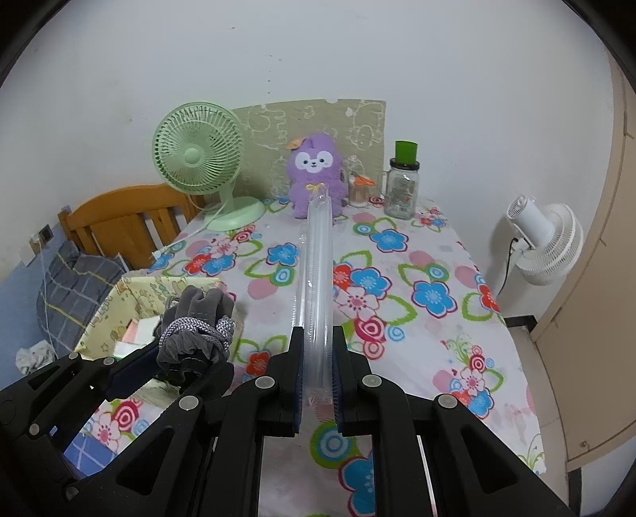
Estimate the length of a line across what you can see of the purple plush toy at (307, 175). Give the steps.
True size ≈ 12.4 cm
Opposite edges: (289, 177), (340, 173)
Apparent size = √((340 - 289)² + (177 - 173)²) = 51 px
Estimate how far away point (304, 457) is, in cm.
20.4
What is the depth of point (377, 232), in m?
0.523
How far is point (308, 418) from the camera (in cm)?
24.0
